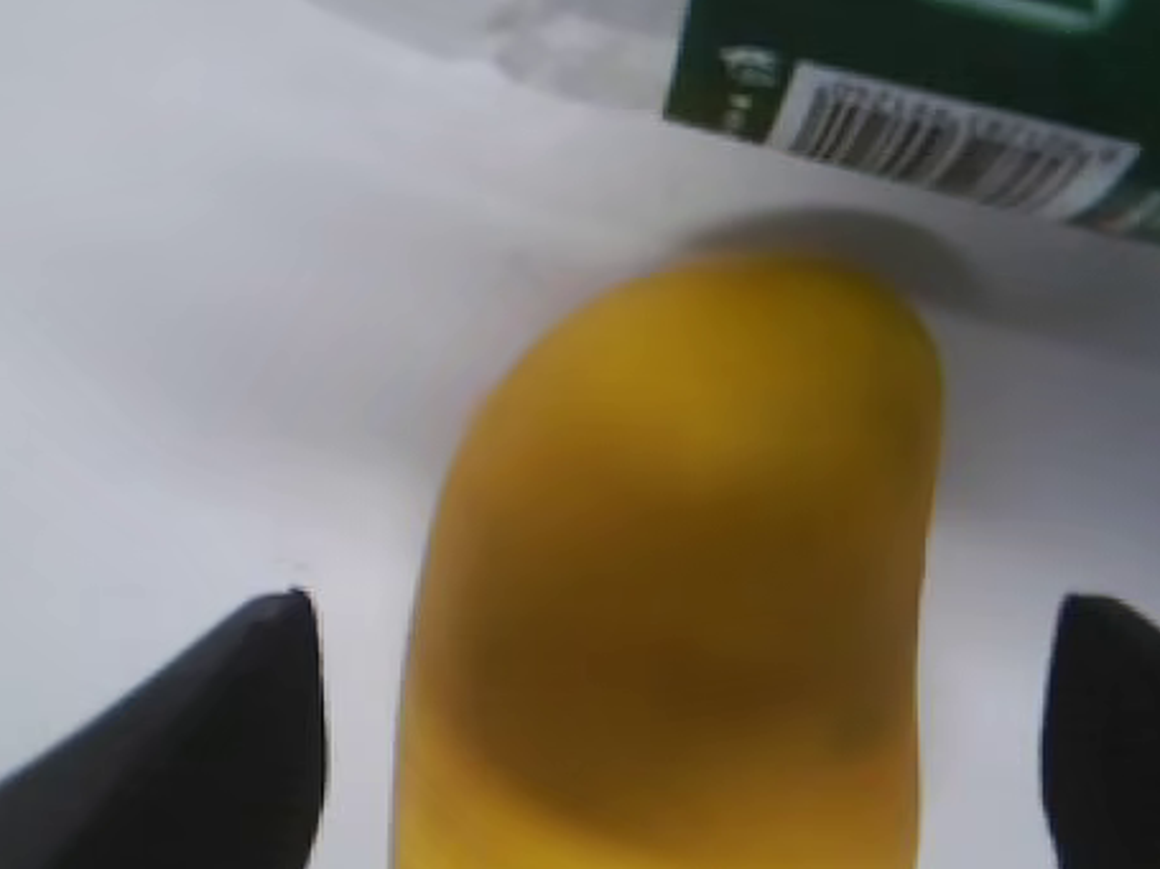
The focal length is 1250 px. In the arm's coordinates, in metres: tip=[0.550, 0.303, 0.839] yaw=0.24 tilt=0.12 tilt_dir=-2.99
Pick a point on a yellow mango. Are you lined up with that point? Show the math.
Yellow mango: pixel (659, 791)
Where the gripper would land: (691, 644)
Error right in the image ≈ -0.003 m
Error up in the image ≈ -0.015 m
Image right, in the arm's axes = (cos(yaw), sin(yaw)) = (cos(0.24), sin(0.24)) = (0.971, 0.238)
Image up, in the arm's axes = (-sin(yaw), cos(yaw)) = (-0.238, 0.971)
Move = error right * image right + error up * image up = -0.003 * (0.971, 0.238) + (-0.015) * (-0.238, 0.971) = (0.001, -0.015) m
Target = tip + move = (0.550, 0.303) + (0.001, -0.015) = (0.551, 0.288) m
Distance to move = sqrt(0.001^2 + (-0.015)^2) = 0.015 m
Lined up (within 0.02 m)? 0.015 < 0.02, so yes
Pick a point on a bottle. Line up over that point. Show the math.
Bottle: pixel (1135, 11)
Where the gripper would land: (691, 644)
Error right in the image ≈ 0.036 m
Error up in the image ≈ 0.065 m
Image right, in the arm's axes = (cos(yaw), sin(yaw)) = (cos(0.24), sin(0.24)) = (0.971, 0.238)
Image up, in the arm's axes = (-sin(yaw), cos(yaw)) = (-0.238, 0.971)
Move = error right * image right + error up * image up = 0.036 * (0.971, 0.238) + 0.065 * (-0.238, 0.971) = (0.019, 0.072) m
Target = tip + move = (0.550, 0.303) + (0.019, 0.072) = (0.569, 0.375) m
Distance to move = sqrt(0.019^2 + 0.072^2) = 0.074 m
Lined up before moving (within 0.02 m)? 0.074 >= 0.02, so no
